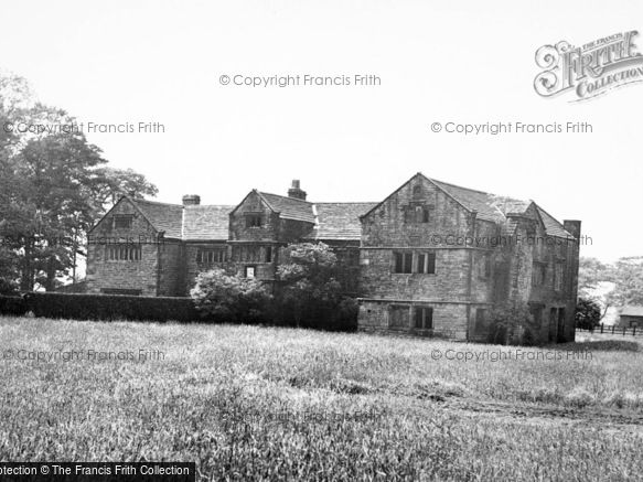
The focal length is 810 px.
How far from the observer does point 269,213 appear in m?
52.0

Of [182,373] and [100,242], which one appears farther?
[100,242]

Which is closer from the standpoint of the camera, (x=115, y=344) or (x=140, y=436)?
(x=140, y=436)

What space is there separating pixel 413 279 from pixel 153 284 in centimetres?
1933

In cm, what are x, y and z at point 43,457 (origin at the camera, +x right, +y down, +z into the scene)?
(-355, 276, 1026)

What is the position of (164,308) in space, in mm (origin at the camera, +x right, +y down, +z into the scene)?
(-9422, 4049, 48568)

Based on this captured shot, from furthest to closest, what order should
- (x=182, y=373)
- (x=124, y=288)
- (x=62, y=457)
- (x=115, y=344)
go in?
(x=124, y=288), (x=115, y=344), (x=182, y=373), (x=62, y=457)

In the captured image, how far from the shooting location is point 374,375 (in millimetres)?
23677

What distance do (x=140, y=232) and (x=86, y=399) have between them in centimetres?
4198

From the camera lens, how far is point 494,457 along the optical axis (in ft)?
40.4

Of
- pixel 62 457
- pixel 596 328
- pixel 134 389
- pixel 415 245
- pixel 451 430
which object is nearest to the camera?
pixel 62 457

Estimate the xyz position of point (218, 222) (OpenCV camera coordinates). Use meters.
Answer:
(-7.34, -1.34, 57.91)

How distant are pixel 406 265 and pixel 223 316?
11.4 meters

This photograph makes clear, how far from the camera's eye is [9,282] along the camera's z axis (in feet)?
157

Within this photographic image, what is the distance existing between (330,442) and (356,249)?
38548 millimetres

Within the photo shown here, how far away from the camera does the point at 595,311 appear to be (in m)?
68.7

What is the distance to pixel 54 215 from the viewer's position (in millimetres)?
62415

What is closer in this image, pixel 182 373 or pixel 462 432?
pixel 462 432

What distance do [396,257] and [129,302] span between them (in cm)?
1607

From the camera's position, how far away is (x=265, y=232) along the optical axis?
5201 centimetres

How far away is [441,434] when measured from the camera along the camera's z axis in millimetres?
13773

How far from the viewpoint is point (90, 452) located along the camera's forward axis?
10.5 m

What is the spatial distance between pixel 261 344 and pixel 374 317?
53.8 ft
